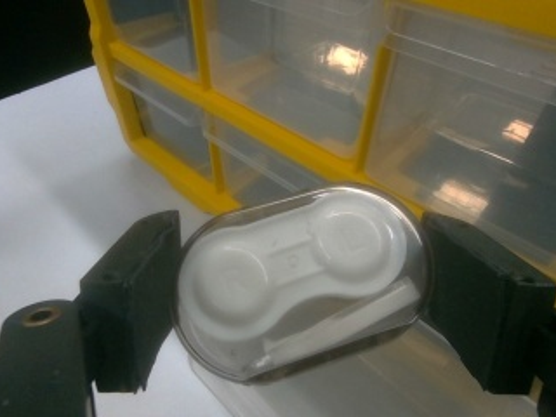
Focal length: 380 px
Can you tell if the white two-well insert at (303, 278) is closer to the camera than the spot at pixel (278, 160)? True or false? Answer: True.
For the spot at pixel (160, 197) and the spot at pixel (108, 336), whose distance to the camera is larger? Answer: That's the spot at pixel (160, 197).
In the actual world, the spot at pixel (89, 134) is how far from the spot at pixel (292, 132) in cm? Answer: My estimate is 29.6 cm.
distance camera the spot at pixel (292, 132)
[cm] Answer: Approximately 22.0 cm.
